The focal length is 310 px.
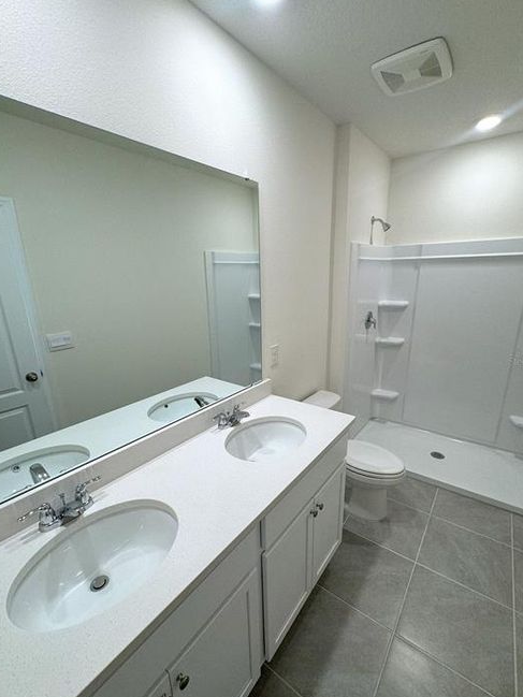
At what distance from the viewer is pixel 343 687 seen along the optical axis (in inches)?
43.7

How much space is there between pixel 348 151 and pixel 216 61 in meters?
1.11

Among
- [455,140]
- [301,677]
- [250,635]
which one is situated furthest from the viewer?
[455,140]

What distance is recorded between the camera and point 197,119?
49.8 inches

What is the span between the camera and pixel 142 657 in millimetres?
609

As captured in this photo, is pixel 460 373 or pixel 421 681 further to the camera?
pixel 460 373

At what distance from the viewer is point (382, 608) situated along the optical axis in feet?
4.55

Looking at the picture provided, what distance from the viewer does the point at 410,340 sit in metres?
2.85

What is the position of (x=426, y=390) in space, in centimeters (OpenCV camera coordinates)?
(154, 40, 283)

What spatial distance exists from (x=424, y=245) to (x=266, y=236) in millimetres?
1714

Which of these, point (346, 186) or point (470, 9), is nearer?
point (470, 9)

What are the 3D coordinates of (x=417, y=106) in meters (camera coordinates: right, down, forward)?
(0.94, -1.45, 1.90)

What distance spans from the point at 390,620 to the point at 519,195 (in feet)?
9.62

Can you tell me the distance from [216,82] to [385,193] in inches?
77.6

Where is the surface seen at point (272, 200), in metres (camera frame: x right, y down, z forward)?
(0.06, -0.79, 1.67)

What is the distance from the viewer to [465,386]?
8.65 feet

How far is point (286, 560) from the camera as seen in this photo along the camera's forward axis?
1.11 m

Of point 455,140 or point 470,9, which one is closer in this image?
point 470,9

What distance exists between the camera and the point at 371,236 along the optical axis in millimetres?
2617

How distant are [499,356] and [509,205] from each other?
1.16 metres

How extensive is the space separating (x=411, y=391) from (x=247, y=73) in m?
2.68

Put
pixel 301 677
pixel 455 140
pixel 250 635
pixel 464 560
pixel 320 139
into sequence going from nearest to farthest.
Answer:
pixel 250 635 < pixel 301 677 < pixel 464 560 < pixel 320 139 < pixel 455 140

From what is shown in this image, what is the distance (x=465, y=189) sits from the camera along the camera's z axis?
2540 mm
